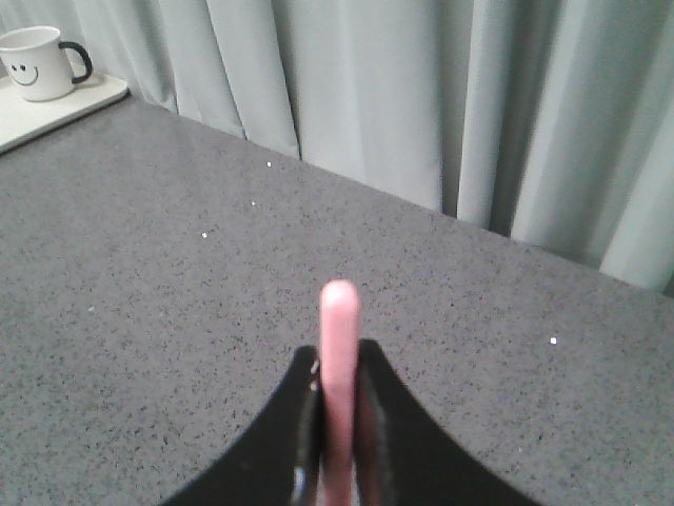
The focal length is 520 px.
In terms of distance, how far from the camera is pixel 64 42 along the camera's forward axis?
79.3 centimetres

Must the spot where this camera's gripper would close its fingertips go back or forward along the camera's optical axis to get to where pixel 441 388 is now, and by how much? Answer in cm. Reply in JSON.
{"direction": "forward", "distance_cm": 27.8}

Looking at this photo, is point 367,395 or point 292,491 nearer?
point 292,491

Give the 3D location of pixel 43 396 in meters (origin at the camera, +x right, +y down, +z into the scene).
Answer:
(-0.226, 0.121, 0.407)

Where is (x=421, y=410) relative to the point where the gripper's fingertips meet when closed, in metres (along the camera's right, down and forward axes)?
(0.011, -0.004, -0.032)

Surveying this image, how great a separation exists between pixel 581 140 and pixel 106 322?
44.1 cm

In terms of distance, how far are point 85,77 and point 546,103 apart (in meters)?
0.712

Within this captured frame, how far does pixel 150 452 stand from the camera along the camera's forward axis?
1.207 feet

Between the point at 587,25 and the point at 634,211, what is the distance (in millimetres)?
159

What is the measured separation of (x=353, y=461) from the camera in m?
0.086

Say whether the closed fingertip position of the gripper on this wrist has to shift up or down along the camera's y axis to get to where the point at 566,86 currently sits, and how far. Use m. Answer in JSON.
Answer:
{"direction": "up", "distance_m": 0.154}

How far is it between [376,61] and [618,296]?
0.302 m

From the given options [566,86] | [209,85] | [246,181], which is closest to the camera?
[566,86]

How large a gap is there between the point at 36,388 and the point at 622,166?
0.518 metres

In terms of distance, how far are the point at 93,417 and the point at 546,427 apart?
330 millimetres

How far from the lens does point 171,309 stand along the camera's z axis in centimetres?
47.0

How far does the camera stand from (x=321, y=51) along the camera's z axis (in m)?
0.551

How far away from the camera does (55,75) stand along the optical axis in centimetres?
79.5

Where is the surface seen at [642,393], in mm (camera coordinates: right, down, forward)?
(226, 112, 383)

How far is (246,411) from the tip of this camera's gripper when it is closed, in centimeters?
29.5

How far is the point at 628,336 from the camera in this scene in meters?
0.422

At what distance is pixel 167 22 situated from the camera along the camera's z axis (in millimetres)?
643

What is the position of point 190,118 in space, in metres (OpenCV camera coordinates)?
(-0.208, -0.176, 0.752)

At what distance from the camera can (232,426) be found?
0.380m

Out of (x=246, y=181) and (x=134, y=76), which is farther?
(x=134, y=76)

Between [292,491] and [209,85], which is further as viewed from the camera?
[209,85]

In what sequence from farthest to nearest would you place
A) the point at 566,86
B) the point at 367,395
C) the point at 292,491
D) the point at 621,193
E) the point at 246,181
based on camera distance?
the point at 246,181 > the point at 621,193 > the point at 566,86 > the point at 367,395 > the point at 292,491
